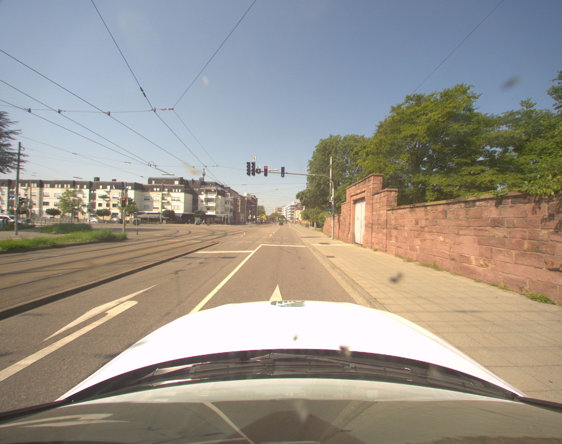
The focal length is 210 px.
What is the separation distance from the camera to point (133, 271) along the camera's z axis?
634cm

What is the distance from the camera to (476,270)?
193 inches

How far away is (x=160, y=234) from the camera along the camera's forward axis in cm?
2090

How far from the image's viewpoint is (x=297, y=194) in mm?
30975

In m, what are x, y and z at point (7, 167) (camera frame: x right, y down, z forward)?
(-31.83, -6.06, 24.12)

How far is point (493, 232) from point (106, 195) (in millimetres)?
85054

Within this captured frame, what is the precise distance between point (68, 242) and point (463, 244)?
1754 centimetres

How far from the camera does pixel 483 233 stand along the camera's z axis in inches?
188

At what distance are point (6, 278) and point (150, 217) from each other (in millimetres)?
69135

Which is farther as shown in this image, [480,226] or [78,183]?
[78,183]

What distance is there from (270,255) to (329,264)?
3008mm

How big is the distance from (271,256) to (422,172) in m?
13.1

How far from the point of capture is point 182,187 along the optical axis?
67.9 meters

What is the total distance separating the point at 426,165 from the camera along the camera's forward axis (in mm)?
14586

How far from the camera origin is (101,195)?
6458 cm

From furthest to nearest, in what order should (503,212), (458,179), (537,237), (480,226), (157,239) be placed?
(157,239) > (458,179) > (480,226) > (503,212) > (537,237)

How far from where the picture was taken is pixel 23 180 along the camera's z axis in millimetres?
29945

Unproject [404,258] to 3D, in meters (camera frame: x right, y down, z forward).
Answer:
(4.38, 1.35, 7.69)

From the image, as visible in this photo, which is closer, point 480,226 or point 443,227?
point 480,226

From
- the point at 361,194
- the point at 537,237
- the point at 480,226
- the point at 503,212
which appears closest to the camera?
the point at 537,237

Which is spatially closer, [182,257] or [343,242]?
[182,257]

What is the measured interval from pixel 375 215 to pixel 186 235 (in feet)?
58.8

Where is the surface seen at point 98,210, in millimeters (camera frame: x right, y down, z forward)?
(-53962, -2816, 60925)
